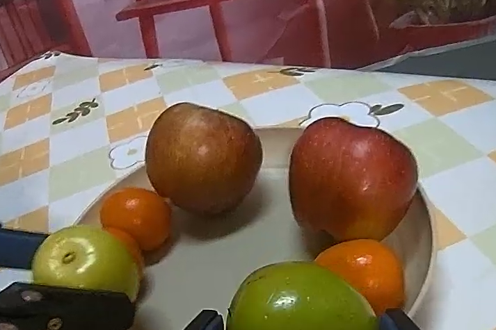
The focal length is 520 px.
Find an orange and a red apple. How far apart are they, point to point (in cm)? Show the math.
Orange: at (369, 266), depth ≈ 20.9 cm
Red apple: at (353, 178), depth ≈ 22.4 cm
Difference across the image ≈ 3.6 cm
Depth difference = 22.4 - 20.9 = 1.5 cm
Straight-line distance = √(difference across the image² + depth difference²) = √(3.6² + 1.5²) = 3.9 cm
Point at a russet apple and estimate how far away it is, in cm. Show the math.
Pixel: (202, 153)
Opposite edges: (147, 140), (255, 180)
Apparent size = √((255 - 147)² + (180 - 140)²) = 115 px
Actual size ≈ 6.3 cm
Depth = focal length · actual size / apparent size = 520 · 6.3 / 115 = 28.5 cm
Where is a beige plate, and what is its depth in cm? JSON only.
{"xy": [198, 272], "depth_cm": 26.6}
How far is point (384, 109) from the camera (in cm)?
37.2
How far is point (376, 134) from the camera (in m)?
0.231
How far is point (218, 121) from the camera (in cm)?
27.2
